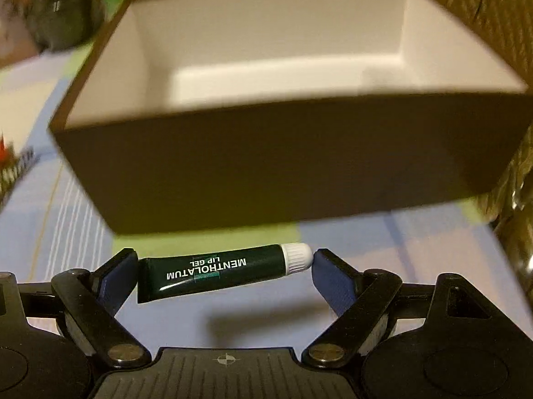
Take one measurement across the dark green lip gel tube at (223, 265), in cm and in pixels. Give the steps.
True span ≈ 1.5 cm
Endpoints: (221, 252), (227, 288)
Span in pixels = √((227 - 221)² + (288 - 252)²) = 36 px
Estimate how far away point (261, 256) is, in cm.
13.2
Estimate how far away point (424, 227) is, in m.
0.24
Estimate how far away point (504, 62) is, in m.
0.20
